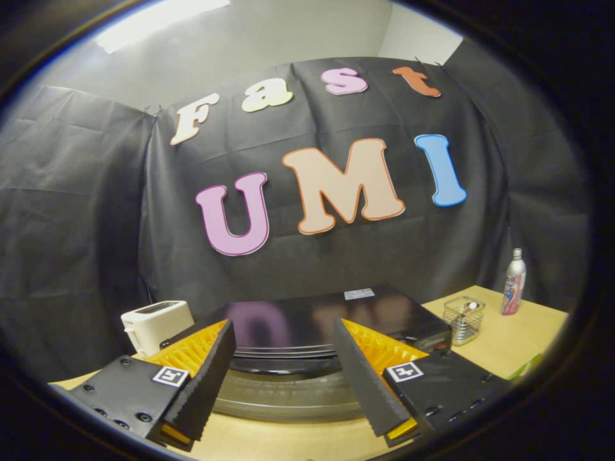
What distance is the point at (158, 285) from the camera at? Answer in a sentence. It's 0.745 metres away.
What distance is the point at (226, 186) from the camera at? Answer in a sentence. It's 0.729 metres away.
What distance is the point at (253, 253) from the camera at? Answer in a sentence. It's 0.701 metres away.
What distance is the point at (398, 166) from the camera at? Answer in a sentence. It's 0.646 metres away.
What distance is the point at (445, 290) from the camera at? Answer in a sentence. It's 0.615 metres away.
